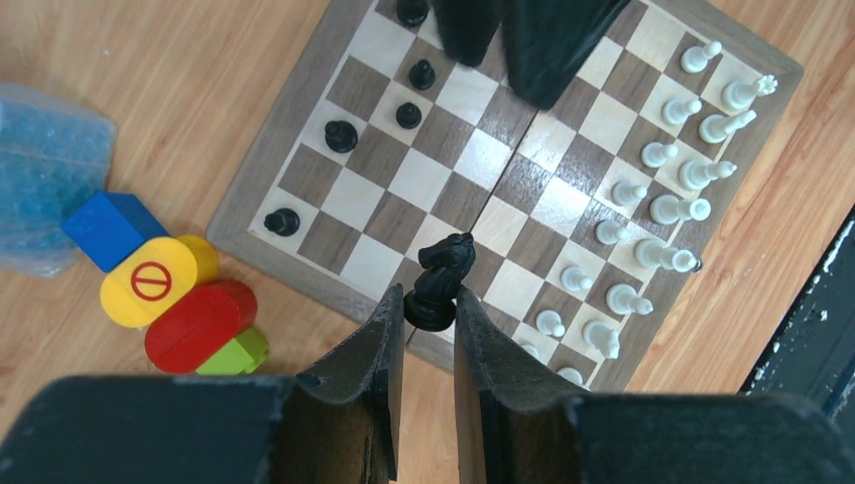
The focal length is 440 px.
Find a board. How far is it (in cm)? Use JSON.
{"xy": [503, 170], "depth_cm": 27.5}
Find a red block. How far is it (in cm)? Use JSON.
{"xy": [215, 312], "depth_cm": 26.3}
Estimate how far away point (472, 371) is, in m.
0.081
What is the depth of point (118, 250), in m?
0.258
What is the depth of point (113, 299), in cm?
26.0
